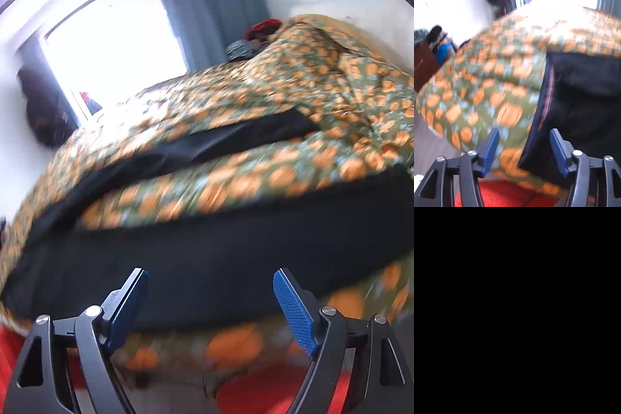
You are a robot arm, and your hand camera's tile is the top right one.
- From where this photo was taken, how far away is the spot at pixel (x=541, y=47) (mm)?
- 377 millimetres.
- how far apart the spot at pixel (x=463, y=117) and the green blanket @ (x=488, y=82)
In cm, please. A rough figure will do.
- 12 centimetres.
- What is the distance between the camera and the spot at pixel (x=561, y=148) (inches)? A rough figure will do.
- 3 inches.
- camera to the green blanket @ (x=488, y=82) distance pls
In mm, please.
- 296 millimetres.
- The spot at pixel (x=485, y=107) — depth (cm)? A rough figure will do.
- 24 centimetres.
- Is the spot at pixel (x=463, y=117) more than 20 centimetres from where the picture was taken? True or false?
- True.
